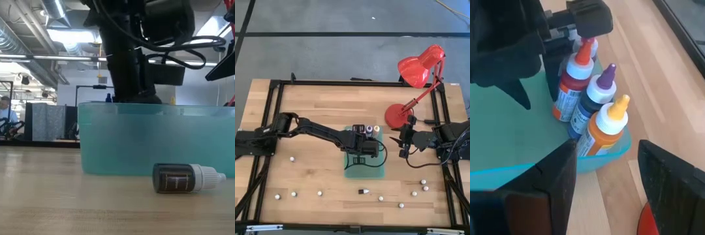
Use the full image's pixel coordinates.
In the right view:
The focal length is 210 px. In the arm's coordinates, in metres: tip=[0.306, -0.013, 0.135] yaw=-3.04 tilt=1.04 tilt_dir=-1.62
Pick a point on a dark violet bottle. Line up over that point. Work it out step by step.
Dark violet bottle: pixel (591, 98)
Spot straight below the gripper: (561, 218)
Error right in the picture ≈ 0.009 m
Error up in the picture ≈ 0.096 m
Picture right, in the arm's axes = (cos(yaw), sin(yaw)) = (cos(-3.04), sin(-3.04)) = (-0.995, -0.101)
Picture up, in the arm's axes = (-sin(yaw), cos(yaw)) = (0.101, -0.995)
Move = error right × picture right + error up × picture up = 0.009 × (-0.995, -0.101) + 0.096 × (0.101, -0.995) = (0.001, -0.096) m
Target = tip + move = (0.306, -0.013) + (0.001, -0.096) = (0.307, -0.109) m
Length of the move = √(0.001² + (-0.096)²) = 0.096 m
Already lined up (within 0.02 m)? 0.096 ≥ 0.02, so no
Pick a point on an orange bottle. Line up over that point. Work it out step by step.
Orange bottle: pixel (603, 127)
Spot straight below the gripper: (561, 218)
Error right in the picture ≈ 0.020 m
Error up in the picture ≈ 0.060 m
Picture right, in the arm's axes = (cos(yaw), sin(yaw)) = (cos(-3.04), sin(-3.04)) = (-0.995, -0.101)
Picture up, in the arm's axes = (-sin(yaw), cos(yaw)) = (0.101, -0.995)
Move = error right × picture right + error up × picture up = 0.020 × (-0.995, -0.101) + 0.060 × (0.101, -0.995) = (-0.014, -0.062) m
Target = tip + move = (0.306, -0.013) + (-0.014, -0.062) = (0.292, -0.075) m
Length of the move = √((-0.014)² + (-0.062)²) = 0.064 m
Already lined up (within 0.02 m)? 0.064 ≥ 0.02, so no
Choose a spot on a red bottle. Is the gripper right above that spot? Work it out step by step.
Red bottle: pixel (570, 91)
Spot straight below the gripper: (561, 218)
Error right in the picture ≈ -0.010 m (measured in the arm's xy plane; from this camera angle, the point appears right of the landing spot)
Error up in the picture ≈ 0.115 m
Picture right, in the arm's axes = (cos(yaw), sin(yaw)) = (cos(-3.04), sin(-3.04)) = (-0.995, -0.101)
Picture up, in the arm's axes = (-sin(yaw), cos(yaw)) = (0.101, -0.995)
Move = error right × picture right + error up × picture up = -0.010 × (-0.995, -0.101) + 0.115 × (0.101, -0.995) = (0.022, -0.113) m
Target = tip + move = (0.306, -0.013) + (0.022, -0.113) = (0.328, -0.126) m
Length of the move = √(0.022² + (-0.113)²) = 0.115 m
Lined up (within 0.02 m)? 0.115 ≥ 0.02, so no
